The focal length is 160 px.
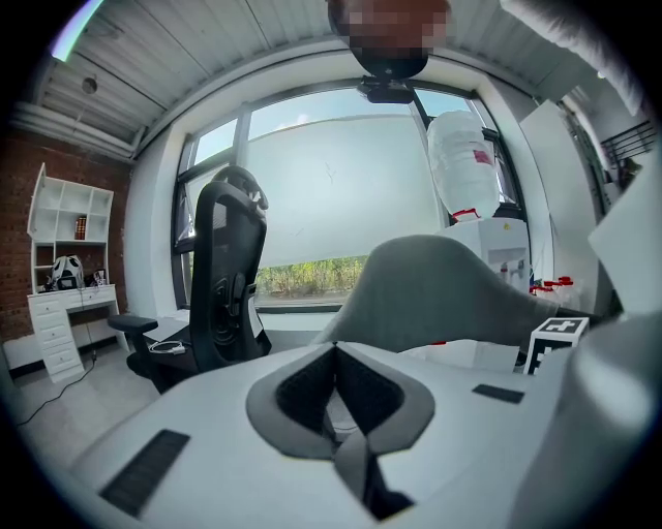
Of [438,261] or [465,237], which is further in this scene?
[465,237]

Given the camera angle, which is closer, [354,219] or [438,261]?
[438,261]

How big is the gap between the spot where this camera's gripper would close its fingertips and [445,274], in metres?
0.332

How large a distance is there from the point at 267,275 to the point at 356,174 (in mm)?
1071

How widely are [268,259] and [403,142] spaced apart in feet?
4.848

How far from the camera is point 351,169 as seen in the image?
3.536 feet

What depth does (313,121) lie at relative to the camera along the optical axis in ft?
3.569

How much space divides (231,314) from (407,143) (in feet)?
5.301

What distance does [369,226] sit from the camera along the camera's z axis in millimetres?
1086

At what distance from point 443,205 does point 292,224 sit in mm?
1148

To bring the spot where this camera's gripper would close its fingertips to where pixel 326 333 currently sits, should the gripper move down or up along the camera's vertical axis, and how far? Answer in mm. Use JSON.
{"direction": "down", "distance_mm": 56}

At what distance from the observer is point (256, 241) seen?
70.7cm

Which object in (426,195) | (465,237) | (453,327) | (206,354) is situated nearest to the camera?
(453,327)

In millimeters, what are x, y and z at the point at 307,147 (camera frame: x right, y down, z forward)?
(-196, -999, 1111)

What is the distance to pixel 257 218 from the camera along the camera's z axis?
1.946ft

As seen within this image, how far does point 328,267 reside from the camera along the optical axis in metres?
1.156

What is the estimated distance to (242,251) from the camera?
1.990 feet

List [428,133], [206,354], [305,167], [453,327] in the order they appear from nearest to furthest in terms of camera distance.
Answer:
[453,327] → [206,354] → [428,133] → [305,167]

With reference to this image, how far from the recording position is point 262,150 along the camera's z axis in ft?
3.830

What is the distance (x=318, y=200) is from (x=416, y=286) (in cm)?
100.8

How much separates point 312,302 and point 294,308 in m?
0.148

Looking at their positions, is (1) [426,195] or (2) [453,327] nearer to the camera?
(2) [453,327]

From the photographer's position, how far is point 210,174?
1275 mm

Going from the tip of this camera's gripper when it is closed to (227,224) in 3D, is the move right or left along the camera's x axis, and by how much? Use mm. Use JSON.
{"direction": "left", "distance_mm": 352}

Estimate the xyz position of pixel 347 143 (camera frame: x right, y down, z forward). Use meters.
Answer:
(0.128, -1.001, 1.066)

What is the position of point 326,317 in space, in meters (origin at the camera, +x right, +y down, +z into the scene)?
(-0.032, 0.342, 0.999)

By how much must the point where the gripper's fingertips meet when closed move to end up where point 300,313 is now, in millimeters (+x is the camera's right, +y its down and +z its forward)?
(-234, 298, 1001)
